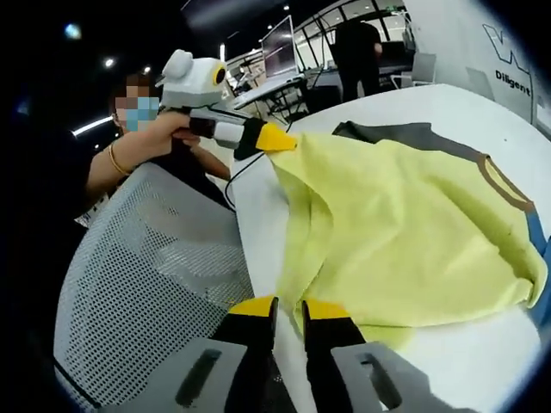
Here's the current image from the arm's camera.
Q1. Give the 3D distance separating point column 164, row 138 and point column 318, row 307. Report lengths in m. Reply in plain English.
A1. The distance separating point column 164, row 138 and point column 318, row 307 is roughly 0.249 metres.

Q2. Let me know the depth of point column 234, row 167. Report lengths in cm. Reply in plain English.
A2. Point column 234, row 167 sits 41.3 centimetres from the camera.

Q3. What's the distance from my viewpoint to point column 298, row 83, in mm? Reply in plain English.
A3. The camera sees point column 298, row 83 at a depth of 495 millimetres.

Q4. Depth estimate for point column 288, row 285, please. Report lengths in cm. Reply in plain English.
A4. Point column 288, row 285 sits 16.2 centimetres from the camera.

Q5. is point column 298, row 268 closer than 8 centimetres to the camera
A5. no

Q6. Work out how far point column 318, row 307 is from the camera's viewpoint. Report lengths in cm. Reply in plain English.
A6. Point column 318, row 307 sits 9.5 centimetres from the camera.

